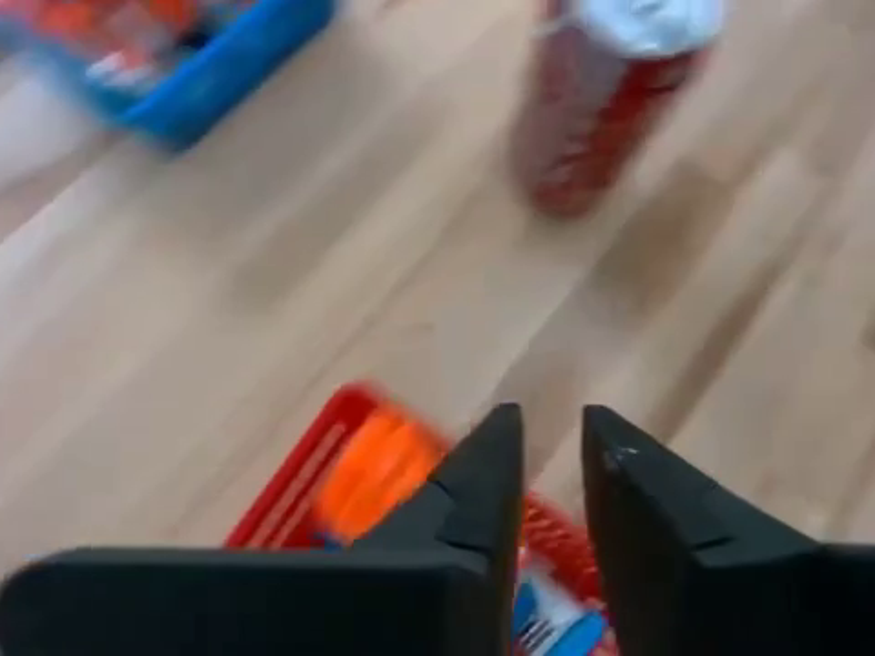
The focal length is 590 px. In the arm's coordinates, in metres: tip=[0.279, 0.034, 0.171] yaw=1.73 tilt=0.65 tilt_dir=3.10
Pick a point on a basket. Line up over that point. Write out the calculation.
Basket: at (277, 525)
Going straight down, the gripper lands at: (469, 479)
Gap right in the picture ≈ -0.076 m
Gap up in the picture ≈ -0.019 m
Picture right, in the arm's axes = (cos(yaw), sin(yaw)) = (cos(1.73), sin(1.73)) = (-0.159, 0.987)
Picture up, in the arm's axes = (-sin(yaw), cos(yaw)) = (-0.987, -0.159)
Move = gap right · picture right + gap up · picture up = -0.076 · (-0.159, 0.987) + (-0.019) · (-0.987, -0.159) = (0.031, -0.072) m
Goal = tip + move = (0.279, 0.034) + (0.031, -0.072) = (0.310, -0.038) m
Distance to move = √(0.031² + (-0.072)²) = 0.078 m
Lined up before moving (within 0.02 m)? 0.078 ≥ 0.02, so no
